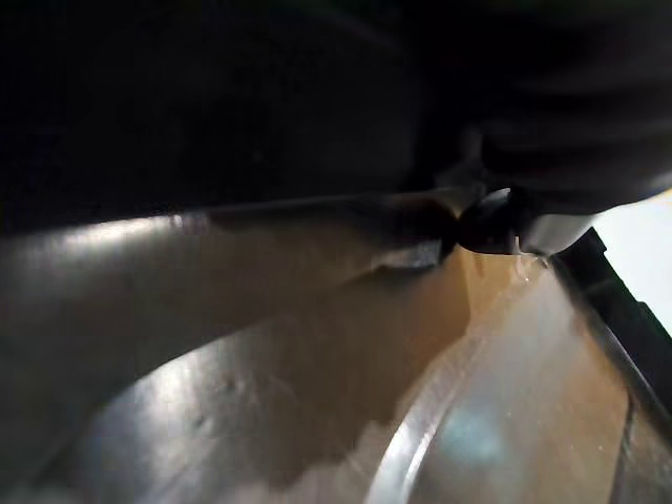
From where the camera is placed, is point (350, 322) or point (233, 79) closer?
point (233, 79)

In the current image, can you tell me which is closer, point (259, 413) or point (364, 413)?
point (259, 413)

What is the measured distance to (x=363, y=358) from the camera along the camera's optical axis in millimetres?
92

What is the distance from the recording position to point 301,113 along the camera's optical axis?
7.8cm

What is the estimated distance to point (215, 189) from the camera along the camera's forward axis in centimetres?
7.1

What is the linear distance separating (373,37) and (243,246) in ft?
0.183

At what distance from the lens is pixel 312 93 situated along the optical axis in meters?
0.077

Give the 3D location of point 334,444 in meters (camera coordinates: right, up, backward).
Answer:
(-0.003, -0.044, -0.077)

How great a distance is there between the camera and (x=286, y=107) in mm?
75

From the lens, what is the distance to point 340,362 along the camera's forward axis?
8.6cm

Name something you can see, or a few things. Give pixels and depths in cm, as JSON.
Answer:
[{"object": "plastic housing", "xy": [263, 348], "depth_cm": 7.2}]

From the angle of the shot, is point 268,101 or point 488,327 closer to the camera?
point 268,101

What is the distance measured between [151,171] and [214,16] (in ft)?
0.097

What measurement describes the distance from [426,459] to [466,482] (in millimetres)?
12

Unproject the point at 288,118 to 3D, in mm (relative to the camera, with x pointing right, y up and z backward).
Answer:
(-14, 35, -77)

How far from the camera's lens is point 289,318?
0.078m

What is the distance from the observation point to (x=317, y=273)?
88 millimetres

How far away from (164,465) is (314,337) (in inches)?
1.55
